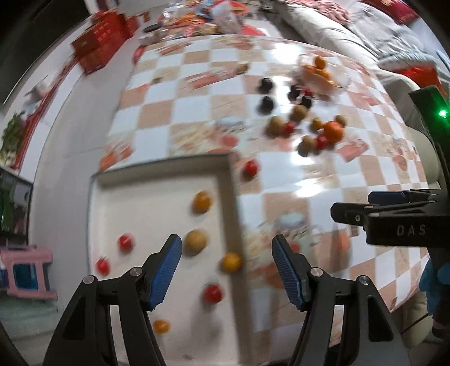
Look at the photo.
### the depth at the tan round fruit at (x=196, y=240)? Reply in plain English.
Looking through the camera, the tan round fruit at (x=196, y=240) is about 18.3 centimetres away.

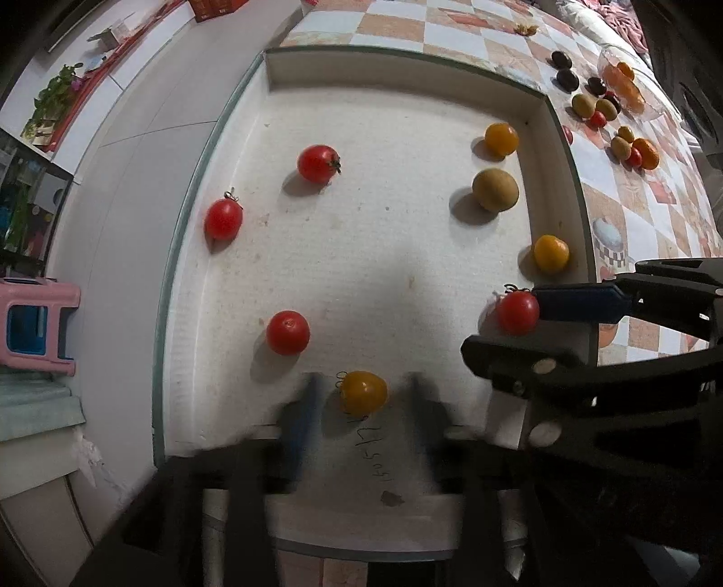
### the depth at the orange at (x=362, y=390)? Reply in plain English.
Looking through the camera, the orange at (x=362, y=390) is about 11.3 centimetres away.

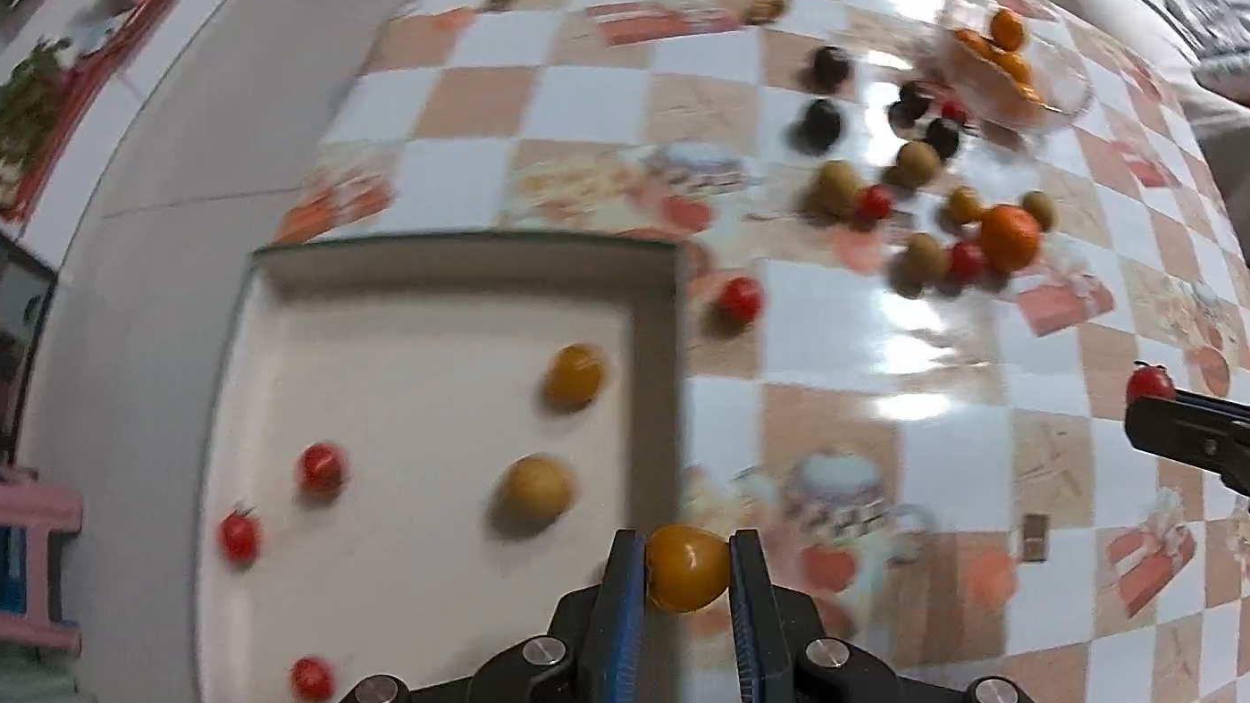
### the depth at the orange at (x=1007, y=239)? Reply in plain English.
Looking through the camera, the orange at (x=1007, y=239) is about 24.8 centimetres away.

